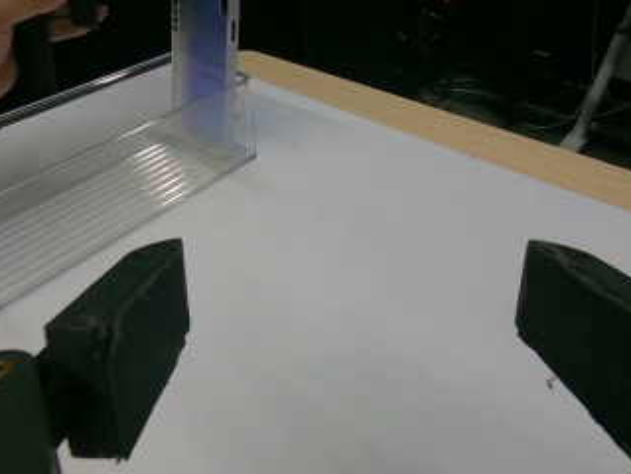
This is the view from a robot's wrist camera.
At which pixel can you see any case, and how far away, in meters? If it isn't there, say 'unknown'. (206, 60), 0.35 m
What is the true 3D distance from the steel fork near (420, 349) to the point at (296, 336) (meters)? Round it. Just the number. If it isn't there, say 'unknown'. unknown
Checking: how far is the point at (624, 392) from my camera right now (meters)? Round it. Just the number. 0.07
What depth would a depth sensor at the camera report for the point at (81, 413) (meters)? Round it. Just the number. 0.06
